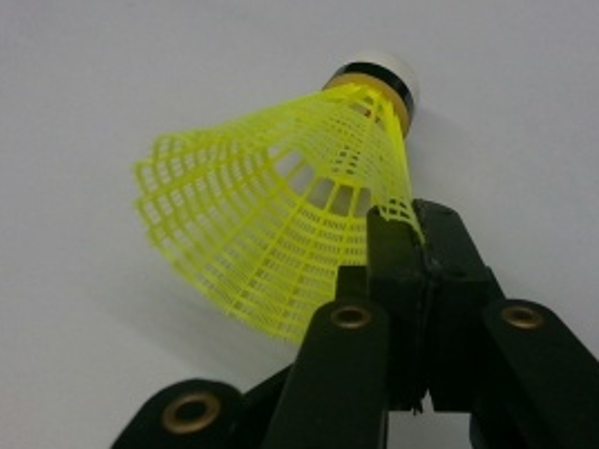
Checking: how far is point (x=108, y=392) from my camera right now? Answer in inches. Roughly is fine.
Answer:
5
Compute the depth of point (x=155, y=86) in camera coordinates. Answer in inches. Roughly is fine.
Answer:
7
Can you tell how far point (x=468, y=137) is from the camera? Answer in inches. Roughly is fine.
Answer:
6
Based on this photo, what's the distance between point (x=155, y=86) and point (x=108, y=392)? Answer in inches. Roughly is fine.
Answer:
4
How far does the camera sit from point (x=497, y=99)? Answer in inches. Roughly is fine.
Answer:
6
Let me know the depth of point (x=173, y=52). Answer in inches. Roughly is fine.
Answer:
7
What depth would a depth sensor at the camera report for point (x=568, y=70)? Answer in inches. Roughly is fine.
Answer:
7
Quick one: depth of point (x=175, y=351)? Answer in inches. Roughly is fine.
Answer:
5
